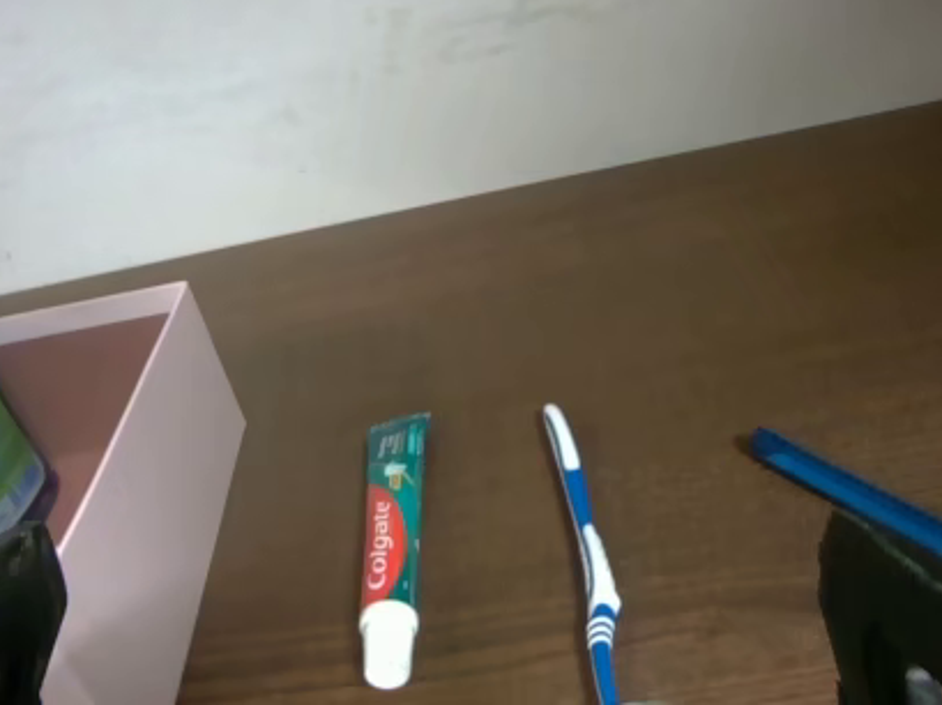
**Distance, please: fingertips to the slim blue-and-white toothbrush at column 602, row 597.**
approx. 192 mm

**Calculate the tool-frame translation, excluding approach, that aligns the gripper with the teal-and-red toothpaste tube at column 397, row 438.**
left by 12 mm; down by 143 mm

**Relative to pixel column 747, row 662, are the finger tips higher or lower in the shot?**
higher

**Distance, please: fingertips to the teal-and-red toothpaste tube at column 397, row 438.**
approx. 265 mm

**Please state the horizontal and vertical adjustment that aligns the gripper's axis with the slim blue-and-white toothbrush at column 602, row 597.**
right by 63 mm; down by 135 mm

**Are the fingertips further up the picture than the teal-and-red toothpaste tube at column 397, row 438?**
no

